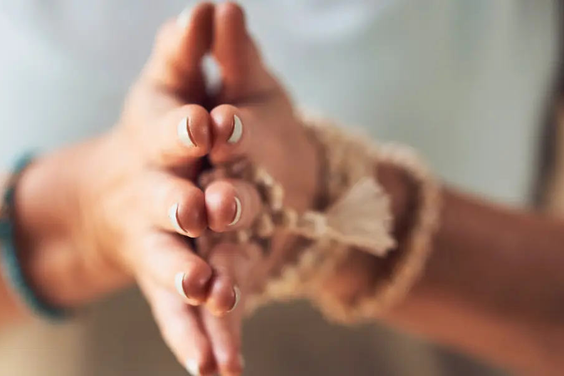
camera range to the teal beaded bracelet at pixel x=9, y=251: 32.7 cm
